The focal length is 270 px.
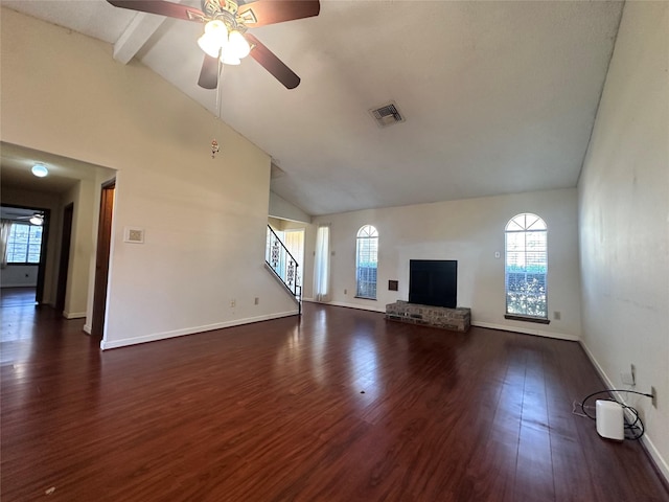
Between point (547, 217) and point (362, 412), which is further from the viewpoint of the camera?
point (547, 217)

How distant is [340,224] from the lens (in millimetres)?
7988

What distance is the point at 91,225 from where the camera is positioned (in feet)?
17.5

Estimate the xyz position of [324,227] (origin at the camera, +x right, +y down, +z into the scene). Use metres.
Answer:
(-0.30, -0.72, 8.28)

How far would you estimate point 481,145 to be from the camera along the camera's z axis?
160 inches

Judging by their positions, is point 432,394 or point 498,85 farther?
point 498,85

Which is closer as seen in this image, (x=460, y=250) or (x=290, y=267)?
(x=460, y=250)

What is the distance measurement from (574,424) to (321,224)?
702 centimetres

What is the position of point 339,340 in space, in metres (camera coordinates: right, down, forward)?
(0.07, 1.39, 4.22)

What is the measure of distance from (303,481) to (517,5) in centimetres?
380

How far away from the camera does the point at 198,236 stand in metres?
4.39

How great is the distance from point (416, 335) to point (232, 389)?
10.8 ft

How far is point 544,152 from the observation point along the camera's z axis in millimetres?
3969

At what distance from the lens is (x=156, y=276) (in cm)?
390

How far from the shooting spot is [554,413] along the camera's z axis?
7.41ft

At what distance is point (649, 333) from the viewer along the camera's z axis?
1.75m

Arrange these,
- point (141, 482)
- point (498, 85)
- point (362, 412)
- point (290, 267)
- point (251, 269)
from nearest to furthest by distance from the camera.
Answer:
point (141, 482) → point (362, 412) → point (498, 85) → point (251, 269) → point (290, 267)

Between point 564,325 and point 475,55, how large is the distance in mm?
4675

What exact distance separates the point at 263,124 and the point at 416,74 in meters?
2.60

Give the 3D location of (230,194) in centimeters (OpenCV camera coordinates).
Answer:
(-186, -102, 485)

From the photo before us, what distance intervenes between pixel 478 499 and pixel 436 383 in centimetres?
143

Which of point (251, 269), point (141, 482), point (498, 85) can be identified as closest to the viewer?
point (141, 482)

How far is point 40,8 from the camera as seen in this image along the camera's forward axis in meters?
2.85
